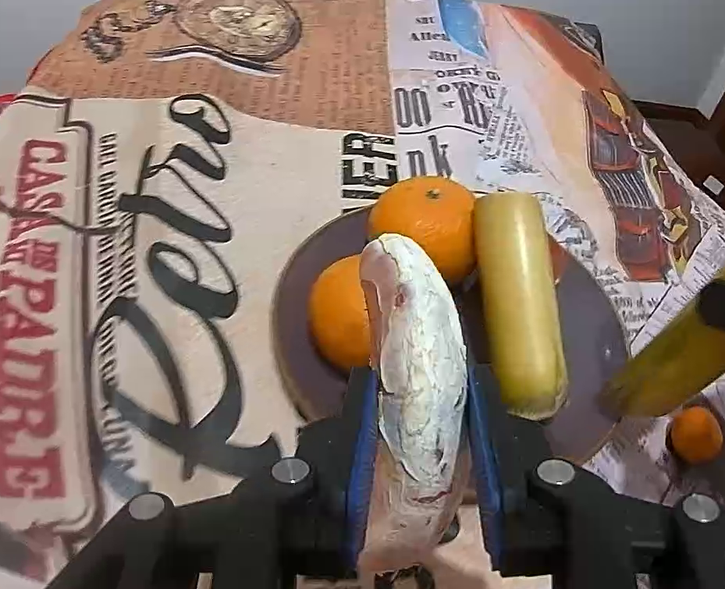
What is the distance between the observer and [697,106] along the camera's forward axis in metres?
1.749

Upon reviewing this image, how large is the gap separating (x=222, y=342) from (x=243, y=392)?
2.9 cm

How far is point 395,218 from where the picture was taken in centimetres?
24.8

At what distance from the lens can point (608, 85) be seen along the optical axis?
0.470 meters

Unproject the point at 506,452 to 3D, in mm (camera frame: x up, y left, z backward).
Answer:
(-30, -27, -85)

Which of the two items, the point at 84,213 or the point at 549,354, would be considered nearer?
the point at 549,354

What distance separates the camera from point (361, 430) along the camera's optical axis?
0.315ft

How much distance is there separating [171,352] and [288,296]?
0.219 feet

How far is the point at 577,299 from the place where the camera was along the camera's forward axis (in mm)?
271

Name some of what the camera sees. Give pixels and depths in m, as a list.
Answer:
- dark round plate (590, 380): 0.234 m
- printed retro newspaper cloth (153, 239): 0.256 m
- pale pinkish-white wedge (422, 372): 0.113 m

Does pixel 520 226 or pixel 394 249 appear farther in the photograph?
pixel 520 226

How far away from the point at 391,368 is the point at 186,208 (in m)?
0.210

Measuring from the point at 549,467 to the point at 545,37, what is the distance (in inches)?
21.53

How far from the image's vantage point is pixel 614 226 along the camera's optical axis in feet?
1.065

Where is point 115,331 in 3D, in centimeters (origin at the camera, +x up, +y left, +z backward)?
(-2.1, 12.9, -22.5)

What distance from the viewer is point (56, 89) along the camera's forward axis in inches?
12.38

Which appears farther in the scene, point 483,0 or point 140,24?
point 483,0

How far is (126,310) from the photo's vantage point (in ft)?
0.759
